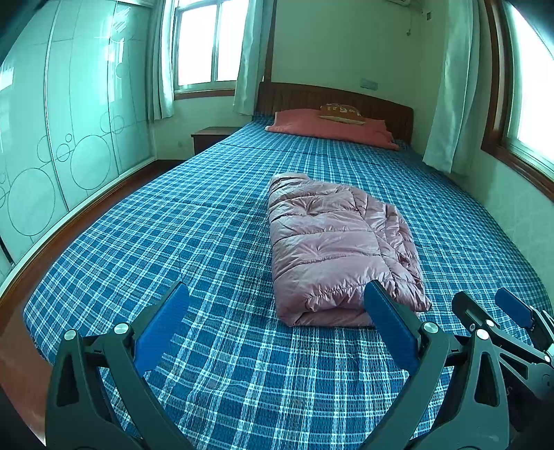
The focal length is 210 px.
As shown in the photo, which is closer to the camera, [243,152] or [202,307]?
[202,307]

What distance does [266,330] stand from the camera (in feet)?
0.898

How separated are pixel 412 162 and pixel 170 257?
4.608ft

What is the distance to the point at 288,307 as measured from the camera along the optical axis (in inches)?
10.24

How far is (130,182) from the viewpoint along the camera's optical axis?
1820 millimetres

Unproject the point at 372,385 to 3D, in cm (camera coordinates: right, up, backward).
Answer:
(12.4, -20.6, -19.6)

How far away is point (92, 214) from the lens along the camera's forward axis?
4.474 ft

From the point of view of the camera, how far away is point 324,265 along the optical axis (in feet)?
0.923

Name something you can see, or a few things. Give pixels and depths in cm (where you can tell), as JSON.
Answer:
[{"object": "red pillow", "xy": [329, 126], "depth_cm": 132.2}, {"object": "nightstand", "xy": [211, 137], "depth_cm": 156.7}, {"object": "glass-front wardrobe", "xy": [52, 138]}, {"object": "blue plaid bed", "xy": [207, 225], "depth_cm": 45.9}]

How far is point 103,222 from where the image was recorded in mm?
428

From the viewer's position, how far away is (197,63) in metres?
1.580

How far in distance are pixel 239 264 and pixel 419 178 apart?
3.225 ft

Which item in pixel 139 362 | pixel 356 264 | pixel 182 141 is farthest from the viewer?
pixel 182 141

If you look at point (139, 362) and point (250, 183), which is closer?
point (139, 362)

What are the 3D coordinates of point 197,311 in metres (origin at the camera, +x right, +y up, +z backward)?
(-0.116, -0.128, -0.288)

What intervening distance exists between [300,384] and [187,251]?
1.004 ft

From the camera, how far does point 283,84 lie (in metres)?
1.475

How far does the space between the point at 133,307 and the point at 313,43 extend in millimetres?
2004
